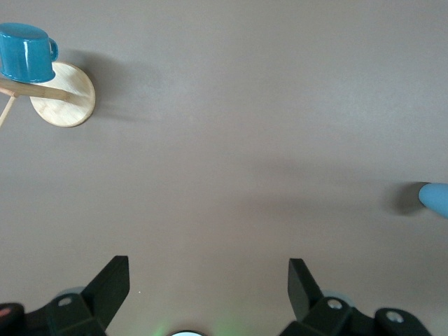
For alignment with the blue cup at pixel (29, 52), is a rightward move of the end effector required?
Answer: no
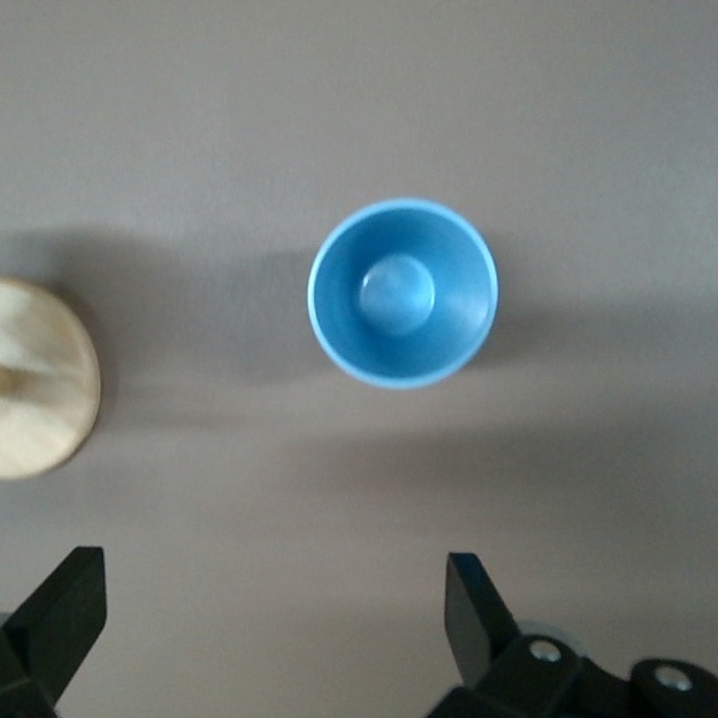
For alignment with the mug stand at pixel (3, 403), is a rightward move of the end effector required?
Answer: no
